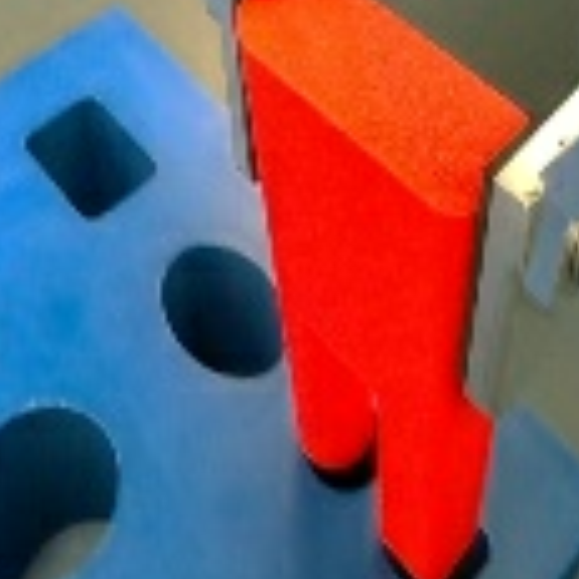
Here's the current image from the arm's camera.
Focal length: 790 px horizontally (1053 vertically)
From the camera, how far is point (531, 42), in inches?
Around 12.7 in.
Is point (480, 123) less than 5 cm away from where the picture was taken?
No.
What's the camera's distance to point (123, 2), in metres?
Around 0.402 m.
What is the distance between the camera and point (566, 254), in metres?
Around 0.106 m.
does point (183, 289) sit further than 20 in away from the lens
No.
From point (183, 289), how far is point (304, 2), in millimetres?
Around 140 mm.
